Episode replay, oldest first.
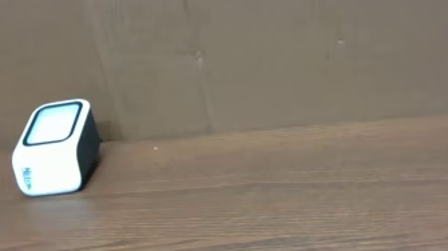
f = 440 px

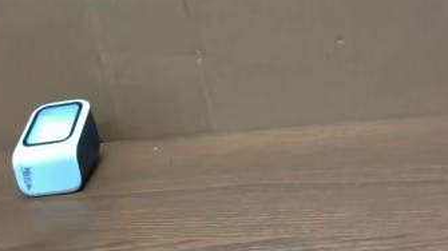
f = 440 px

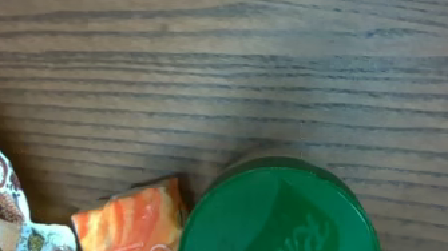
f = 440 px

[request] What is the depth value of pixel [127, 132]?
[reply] 229 mm
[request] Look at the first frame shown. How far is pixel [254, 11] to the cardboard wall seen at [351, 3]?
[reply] 121 mm
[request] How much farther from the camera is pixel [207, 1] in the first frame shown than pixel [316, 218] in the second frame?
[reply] 165 mm
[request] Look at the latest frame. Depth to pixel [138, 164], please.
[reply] 228 mm
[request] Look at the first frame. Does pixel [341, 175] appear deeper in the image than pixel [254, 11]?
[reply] no
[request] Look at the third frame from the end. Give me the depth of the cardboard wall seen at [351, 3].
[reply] 552 mm
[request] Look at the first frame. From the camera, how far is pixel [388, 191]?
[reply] 440 mm
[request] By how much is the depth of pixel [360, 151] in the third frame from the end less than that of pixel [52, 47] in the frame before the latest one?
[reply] 131 mm
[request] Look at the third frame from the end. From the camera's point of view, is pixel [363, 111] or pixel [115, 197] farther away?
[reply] pixel [363, 111]
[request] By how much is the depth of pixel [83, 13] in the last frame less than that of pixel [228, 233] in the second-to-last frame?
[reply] 192 mm
